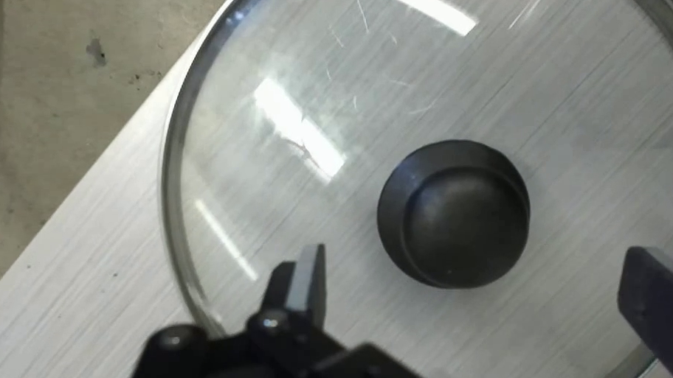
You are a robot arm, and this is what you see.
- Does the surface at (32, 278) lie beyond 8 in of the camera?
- Yes.
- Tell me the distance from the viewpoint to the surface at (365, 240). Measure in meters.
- 0.253 m.
